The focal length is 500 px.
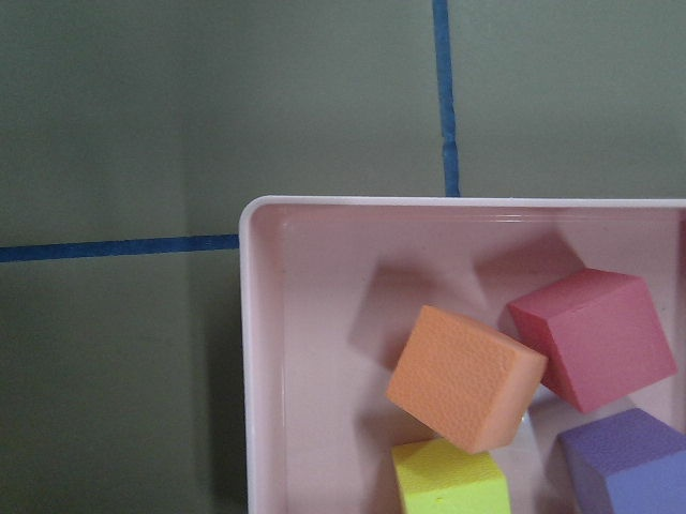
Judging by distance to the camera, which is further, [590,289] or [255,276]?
[590,289]

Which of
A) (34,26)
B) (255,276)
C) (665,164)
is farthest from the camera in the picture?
(665,164)

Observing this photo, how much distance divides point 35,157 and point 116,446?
0.665 ft

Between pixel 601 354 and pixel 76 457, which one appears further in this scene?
pixel 76 457

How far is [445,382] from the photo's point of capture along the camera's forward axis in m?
0.282

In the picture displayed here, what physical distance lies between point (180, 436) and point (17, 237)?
17.4 centimetres

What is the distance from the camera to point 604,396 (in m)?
0.291

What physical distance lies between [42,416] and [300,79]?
290 millimetres

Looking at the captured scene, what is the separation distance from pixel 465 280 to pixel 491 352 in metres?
0.081

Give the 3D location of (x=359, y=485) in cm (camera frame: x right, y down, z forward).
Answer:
(1.1, 15.9, 35.1)

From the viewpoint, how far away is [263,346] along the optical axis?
0.858ft

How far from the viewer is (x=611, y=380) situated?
29.1 cm

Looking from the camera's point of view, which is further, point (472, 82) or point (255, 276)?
point (472, 82)

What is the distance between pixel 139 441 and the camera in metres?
0.345

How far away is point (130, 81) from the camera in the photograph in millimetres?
327

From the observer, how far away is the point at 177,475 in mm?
348

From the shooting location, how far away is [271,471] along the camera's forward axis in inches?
11.08

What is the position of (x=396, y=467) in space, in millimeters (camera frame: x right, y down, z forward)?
(34, 136, 327)

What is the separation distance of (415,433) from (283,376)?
0.332 ft

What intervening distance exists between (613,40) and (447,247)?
18.0cm

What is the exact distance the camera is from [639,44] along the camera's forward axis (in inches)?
13.29

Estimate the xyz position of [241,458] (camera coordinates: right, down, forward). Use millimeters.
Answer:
(-71, 139, 348)

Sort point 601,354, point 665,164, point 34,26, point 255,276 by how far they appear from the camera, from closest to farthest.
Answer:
1. point 255,276
2. point 601,354
3. point 34,26
4. point 665,164
